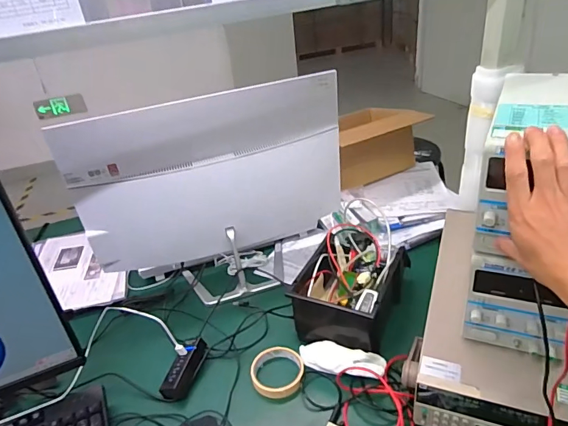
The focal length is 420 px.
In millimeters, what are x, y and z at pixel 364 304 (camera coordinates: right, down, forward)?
(140, 160, 738)

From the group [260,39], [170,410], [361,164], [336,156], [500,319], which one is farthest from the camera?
[260,39]

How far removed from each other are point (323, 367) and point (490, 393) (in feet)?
0.857

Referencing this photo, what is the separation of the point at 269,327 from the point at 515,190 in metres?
0.531

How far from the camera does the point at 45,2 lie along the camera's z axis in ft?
1.536

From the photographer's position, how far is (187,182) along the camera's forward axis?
0.872 m

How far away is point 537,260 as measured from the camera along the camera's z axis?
408 mm

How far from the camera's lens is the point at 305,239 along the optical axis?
1.075 metres

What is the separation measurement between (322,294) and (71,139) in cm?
54.0

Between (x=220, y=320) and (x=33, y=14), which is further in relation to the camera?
(x=220, y=320)

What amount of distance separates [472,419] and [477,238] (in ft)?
0.803

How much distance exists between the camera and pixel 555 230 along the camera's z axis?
399 millimetres

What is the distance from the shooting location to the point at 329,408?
656 millimetres

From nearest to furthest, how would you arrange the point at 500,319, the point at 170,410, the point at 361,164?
1. the point at 500,319
2. the point at 170,410
3. the point at 361,164

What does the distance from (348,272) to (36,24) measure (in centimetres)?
63.9

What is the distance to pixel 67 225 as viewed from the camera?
4.472 ft

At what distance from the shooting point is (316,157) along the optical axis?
0.911 m

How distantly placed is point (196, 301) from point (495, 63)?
0.751 m

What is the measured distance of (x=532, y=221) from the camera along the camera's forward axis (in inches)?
16.22

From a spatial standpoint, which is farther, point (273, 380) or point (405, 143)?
point (405, 143)

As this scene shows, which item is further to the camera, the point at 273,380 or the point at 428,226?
the point at 428,226

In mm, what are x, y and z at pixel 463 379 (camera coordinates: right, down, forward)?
(237, 220, 560)

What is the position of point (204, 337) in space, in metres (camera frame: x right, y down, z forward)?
(-0.148, 0.232, 0.790)
